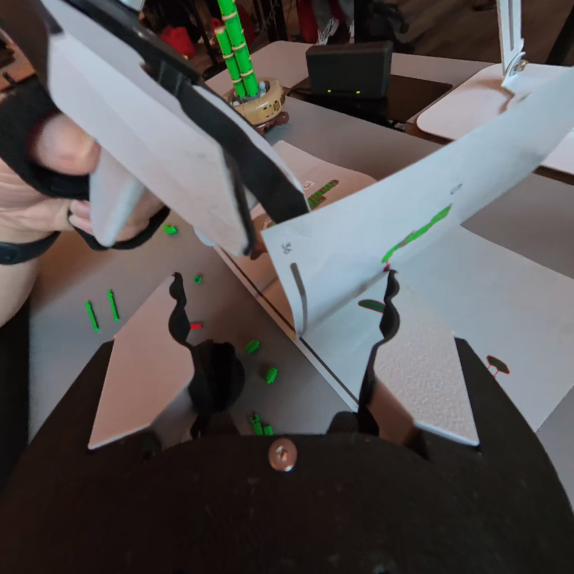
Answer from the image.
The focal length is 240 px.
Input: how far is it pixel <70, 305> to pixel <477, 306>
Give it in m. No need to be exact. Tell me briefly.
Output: Looks like 0.41 m.
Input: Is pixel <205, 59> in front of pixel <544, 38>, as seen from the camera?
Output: Nope.
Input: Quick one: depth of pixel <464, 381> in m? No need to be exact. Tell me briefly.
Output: Its depth is about 0.07 m.
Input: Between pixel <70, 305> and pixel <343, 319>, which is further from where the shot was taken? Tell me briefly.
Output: I think pixel <70, 305>.
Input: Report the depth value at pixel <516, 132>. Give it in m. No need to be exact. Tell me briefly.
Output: 0.11 m or so.
